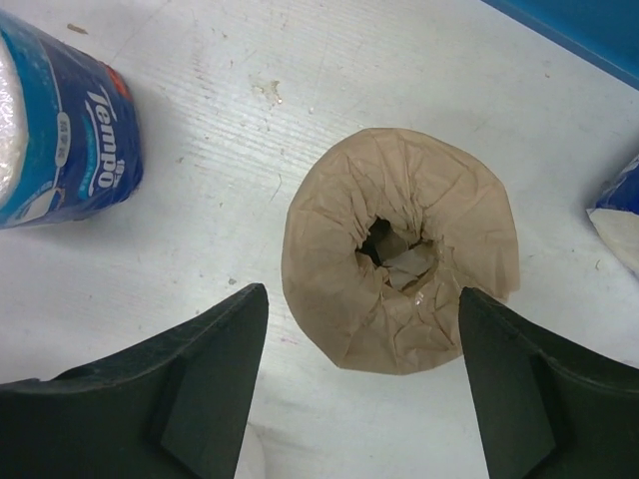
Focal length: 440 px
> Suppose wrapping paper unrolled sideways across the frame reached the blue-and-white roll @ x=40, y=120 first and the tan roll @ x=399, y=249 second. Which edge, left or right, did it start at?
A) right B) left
B)
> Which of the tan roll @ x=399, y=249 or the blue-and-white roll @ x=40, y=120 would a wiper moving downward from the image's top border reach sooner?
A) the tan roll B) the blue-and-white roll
B)
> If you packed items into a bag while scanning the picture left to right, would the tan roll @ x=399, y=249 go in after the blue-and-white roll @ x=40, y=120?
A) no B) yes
B)
